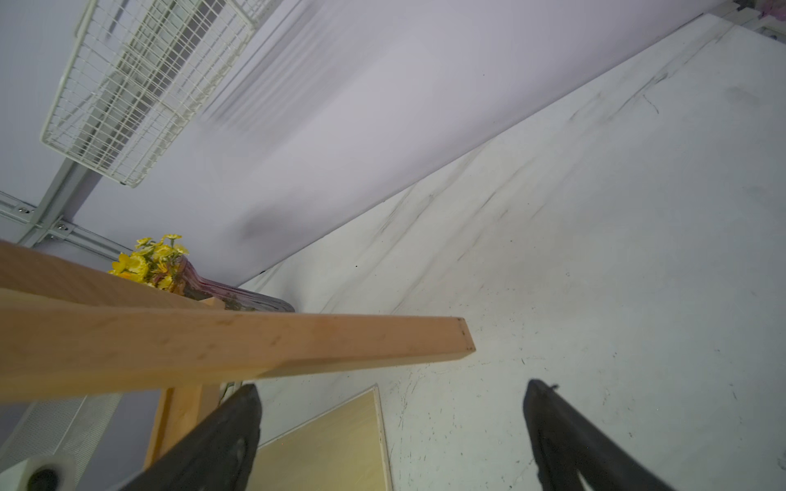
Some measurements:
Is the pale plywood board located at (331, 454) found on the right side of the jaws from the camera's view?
nope
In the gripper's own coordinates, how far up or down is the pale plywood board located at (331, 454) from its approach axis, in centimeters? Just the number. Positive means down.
+29.6
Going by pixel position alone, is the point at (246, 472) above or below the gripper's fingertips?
below
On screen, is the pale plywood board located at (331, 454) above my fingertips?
nope
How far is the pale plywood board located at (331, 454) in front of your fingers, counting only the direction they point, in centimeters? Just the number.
13.6
